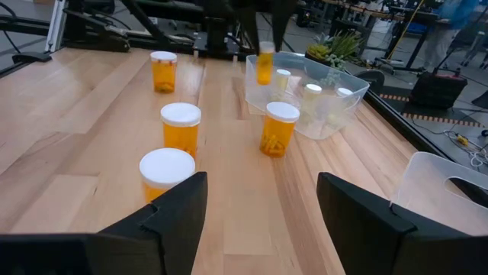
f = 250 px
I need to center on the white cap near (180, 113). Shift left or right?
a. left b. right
a. left
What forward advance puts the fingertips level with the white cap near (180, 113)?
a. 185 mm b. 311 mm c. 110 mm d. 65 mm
a. 185 mm
